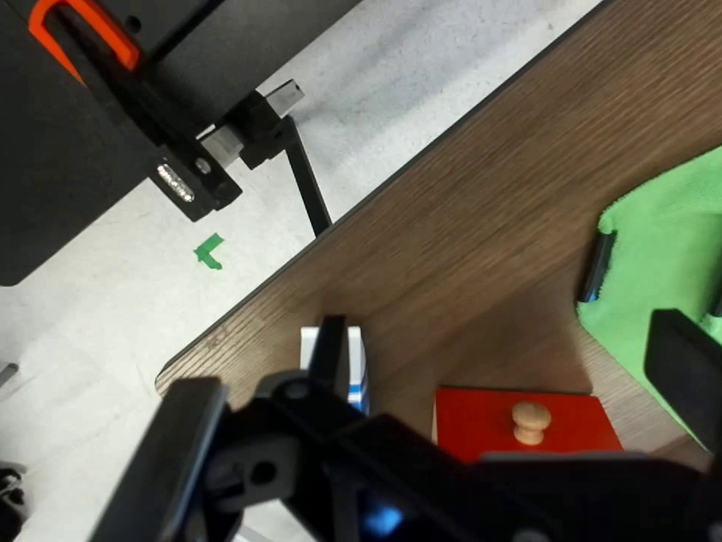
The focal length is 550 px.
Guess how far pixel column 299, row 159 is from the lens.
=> 998 mm
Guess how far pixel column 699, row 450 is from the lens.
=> 395 mm
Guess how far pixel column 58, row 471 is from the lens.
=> 1551 mm
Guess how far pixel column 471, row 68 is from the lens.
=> 1008 mm
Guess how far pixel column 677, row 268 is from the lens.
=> 332 mm
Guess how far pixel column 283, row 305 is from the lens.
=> 382 mm
